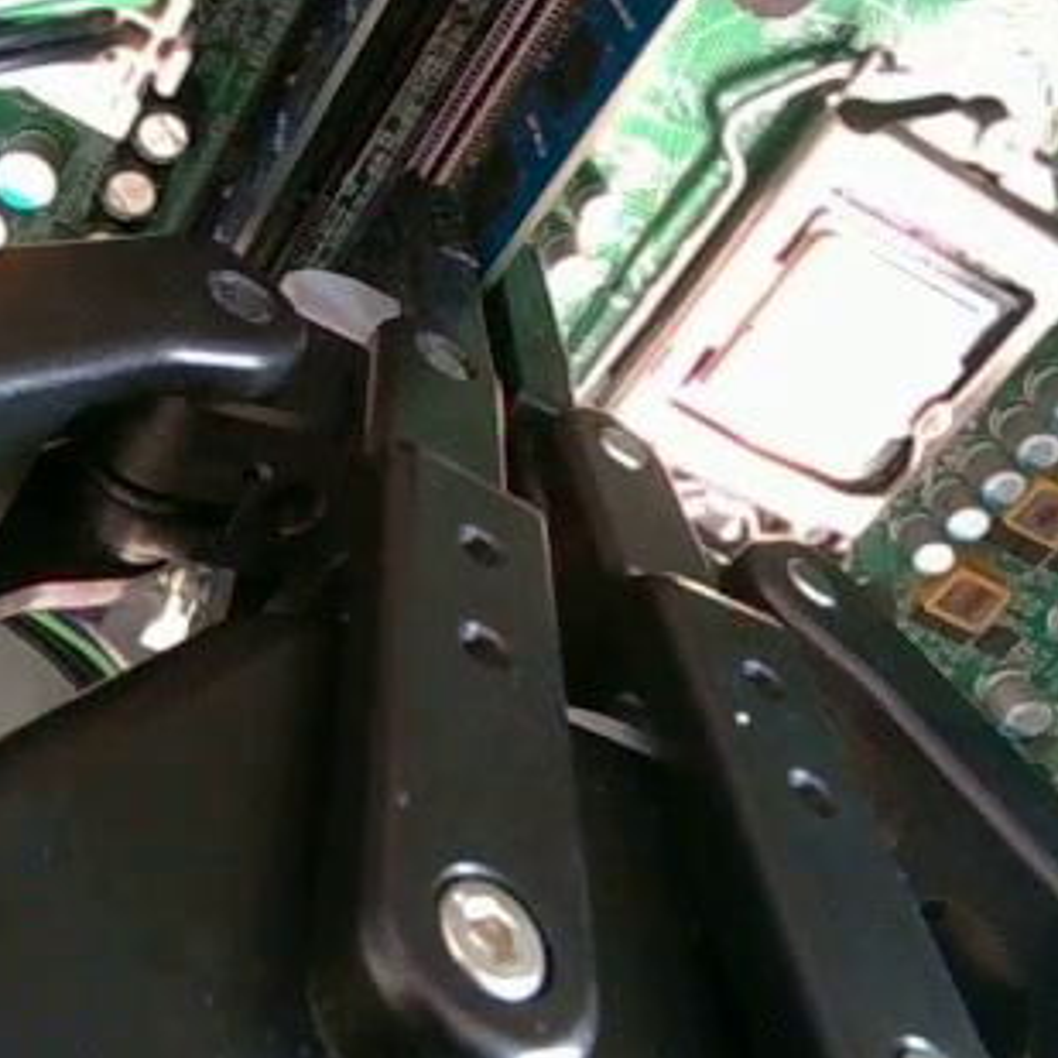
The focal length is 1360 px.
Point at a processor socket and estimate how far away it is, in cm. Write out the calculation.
Position in the image: (885, 285)
Edges: (716, 489), (976, 176)
Span in the image = sqrt((976 - 716)^2 + (489 - 176)^2) = 407 px
Physical span: about 5.5 cm
Depth = focal length * physical span / span in the image = 1360 * 5.5 / 407 = 18.4 cm
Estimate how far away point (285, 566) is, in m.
0.108
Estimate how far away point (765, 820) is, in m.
0.083
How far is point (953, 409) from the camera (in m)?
0.188
